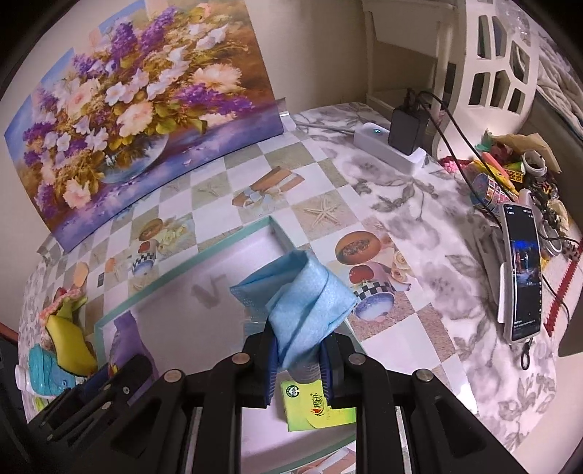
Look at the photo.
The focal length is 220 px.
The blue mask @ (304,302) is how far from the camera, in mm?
It's roughly 100 millimeters from the lens.
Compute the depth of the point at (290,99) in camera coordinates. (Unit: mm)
395 millimeters.
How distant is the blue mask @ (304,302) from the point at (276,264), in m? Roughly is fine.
Looks like 0.03 meters.
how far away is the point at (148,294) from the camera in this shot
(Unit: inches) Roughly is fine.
The depth is 9 inches.
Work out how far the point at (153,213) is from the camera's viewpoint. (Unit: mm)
The depth is 322 millimeters.
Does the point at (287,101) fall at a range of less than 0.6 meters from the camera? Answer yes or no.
yes
